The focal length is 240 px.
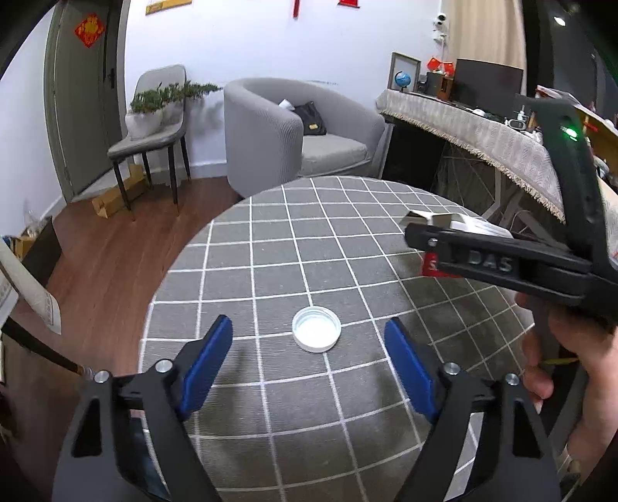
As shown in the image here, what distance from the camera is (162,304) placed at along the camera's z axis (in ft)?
0.501

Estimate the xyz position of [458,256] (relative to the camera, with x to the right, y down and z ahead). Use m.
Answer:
(0.075, 0.000, 0.101)

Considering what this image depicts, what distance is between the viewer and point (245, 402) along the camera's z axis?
11.3cm

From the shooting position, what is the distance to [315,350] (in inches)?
5.49

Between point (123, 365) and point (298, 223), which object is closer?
point (298, 223)

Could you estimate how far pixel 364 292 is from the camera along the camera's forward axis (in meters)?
0.183

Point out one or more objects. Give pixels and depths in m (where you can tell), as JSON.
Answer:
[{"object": "small blue globe", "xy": [403, 80], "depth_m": 1.162}, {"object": "dark monitor", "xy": [489, 83]}, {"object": "black bag", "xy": [311, 120], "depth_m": 1.151}]

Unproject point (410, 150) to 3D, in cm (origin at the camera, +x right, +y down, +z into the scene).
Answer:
(68.6, -69.8, 136.2)

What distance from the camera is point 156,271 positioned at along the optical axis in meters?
0.838

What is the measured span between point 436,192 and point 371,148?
756 mm

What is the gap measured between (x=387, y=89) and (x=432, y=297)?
168.8 cm

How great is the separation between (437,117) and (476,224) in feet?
3.794

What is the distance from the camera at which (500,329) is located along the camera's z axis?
0.157 meters

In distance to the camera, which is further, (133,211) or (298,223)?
(133,211)

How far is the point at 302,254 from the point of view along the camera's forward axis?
209mm

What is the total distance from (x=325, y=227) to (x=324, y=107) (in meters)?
1.227

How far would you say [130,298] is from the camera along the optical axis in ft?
2.359

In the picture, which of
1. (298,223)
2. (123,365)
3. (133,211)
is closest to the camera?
(298,223)
